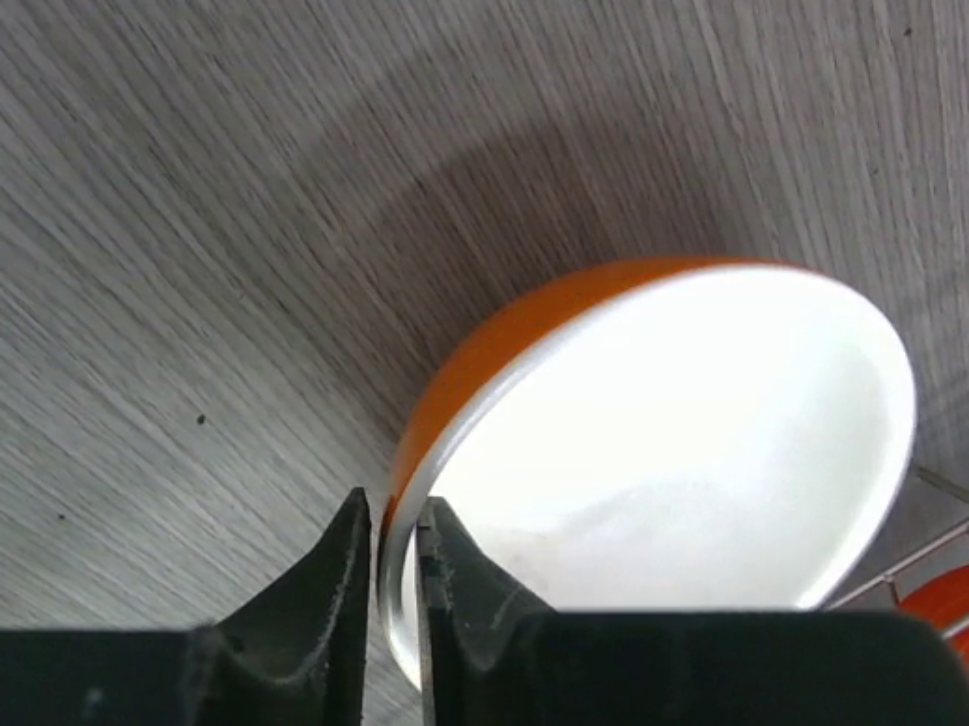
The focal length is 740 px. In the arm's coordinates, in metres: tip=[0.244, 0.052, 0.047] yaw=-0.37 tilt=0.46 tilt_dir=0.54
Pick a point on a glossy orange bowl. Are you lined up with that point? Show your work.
Glossy orange bowl: at (671, 432)
Spot straight below the gripper: (356, 420)
Gap right in the image ≈ 0.071 m
Gap up in the image ≈ 0.000 m
Image right, in the arm's axes = (cos(yaw), sin(yaw)) = (cos(-0.37), sin(-0.37)) = (0.932, -0.362)
Image up, in the arm's axes = (-sin(yaw), cos(yaw)) = (0.362, 0.932)
Move = gap right × image right + gap up × image up = 0.071 × (0.932, -0.362) + 0.000 × (0.362, 0.932) = (0.066, -0.026) m
Goal = tip + move = (0.244, 0.052) + (0.066, -0.026) = (0.310, 0.026) m
Length of the move = √(0.066² + (-0.026)²) = 0.071 m
Lined up (within 0.02 m)? 0.071 ≥ 0.02, so no
